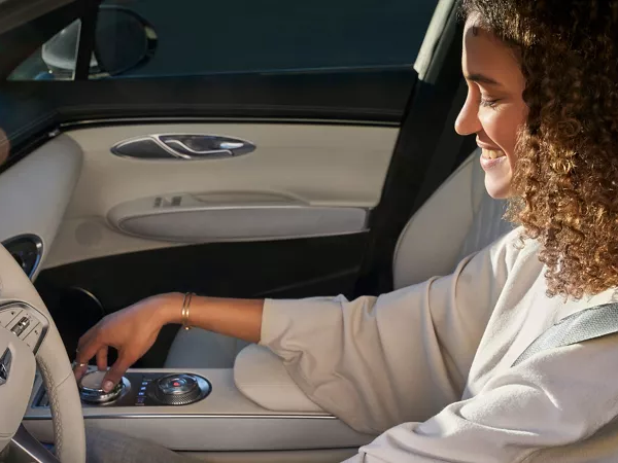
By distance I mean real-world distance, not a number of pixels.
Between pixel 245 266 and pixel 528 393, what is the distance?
1.43m

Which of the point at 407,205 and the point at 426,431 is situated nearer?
the point at 426,431

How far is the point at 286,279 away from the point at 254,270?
90 mm

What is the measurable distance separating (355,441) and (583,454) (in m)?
0.59

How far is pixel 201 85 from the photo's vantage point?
233cm

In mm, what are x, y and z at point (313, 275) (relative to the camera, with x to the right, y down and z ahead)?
(12, 117, 2457)

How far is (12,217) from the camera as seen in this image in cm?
171

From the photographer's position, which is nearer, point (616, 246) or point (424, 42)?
point (616, 246)

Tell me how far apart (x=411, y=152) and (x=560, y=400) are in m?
1.28

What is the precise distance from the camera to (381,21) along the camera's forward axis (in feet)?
24.3

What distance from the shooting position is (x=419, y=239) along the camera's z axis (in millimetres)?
2020

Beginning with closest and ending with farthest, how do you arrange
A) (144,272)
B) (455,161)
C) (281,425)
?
(281,425)
(455,161)
(144,272)

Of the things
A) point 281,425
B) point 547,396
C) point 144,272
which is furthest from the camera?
point 144,272

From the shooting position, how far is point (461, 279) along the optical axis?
1596 millimetres

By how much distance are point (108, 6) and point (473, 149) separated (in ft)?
3.47

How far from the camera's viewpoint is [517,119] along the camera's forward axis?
46.2 inches

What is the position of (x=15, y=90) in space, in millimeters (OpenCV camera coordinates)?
(-694, -336, 2134)

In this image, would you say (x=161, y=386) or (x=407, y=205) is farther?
(x=407, y=205)

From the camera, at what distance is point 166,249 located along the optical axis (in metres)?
2.42

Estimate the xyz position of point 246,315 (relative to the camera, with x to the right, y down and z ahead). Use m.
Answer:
(-0.11, 0.15, 1.64)

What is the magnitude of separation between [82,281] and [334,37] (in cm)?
486

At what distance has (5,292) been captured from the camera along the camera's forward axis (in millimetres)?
1193

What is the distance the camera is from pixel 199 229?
2373mm
